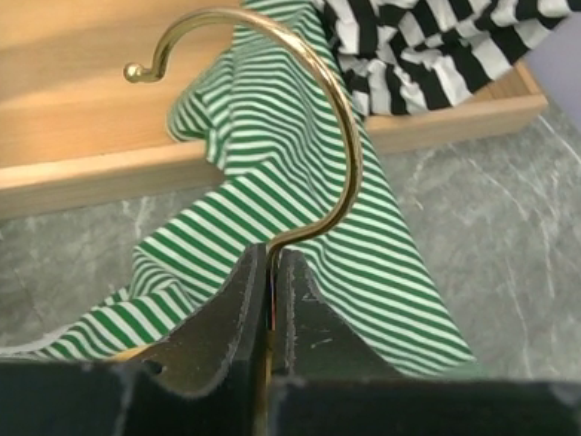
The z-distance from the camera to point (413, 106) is 19 inches.
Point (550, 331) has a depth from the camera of 21 inches.
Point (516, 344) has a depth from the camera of 21 inches.
